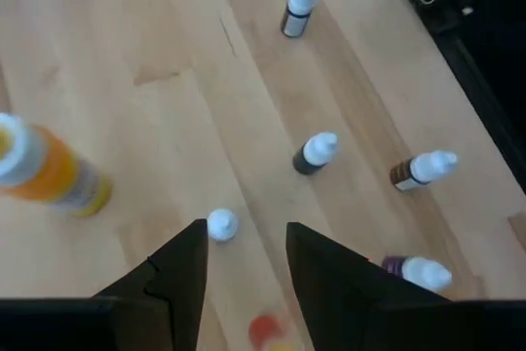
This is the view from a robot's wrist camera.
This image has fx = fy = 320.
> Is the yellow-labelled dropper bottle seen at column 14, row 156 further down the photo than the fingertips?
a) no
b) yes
a)
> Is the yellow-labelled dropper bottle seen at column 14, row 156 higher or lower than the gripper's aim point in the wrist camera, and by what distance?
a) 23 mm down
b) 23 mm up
b)
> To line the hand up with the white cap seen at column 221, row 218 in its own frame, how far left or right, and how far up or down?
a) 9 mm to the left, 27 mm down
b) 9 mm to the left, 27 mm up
a)
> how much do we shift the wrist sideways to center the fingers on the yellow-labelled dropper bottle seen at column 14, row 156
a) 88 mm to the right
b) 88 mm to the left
b)
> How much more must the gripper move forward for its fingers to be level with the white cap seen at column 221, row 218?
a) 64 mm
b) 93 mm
a)
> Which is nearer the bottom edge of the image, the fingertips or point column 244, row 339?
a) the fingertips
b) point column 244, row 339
b)
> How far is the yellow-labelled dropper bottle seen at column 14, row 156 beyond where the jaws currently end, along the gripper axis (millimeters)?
18 mm.
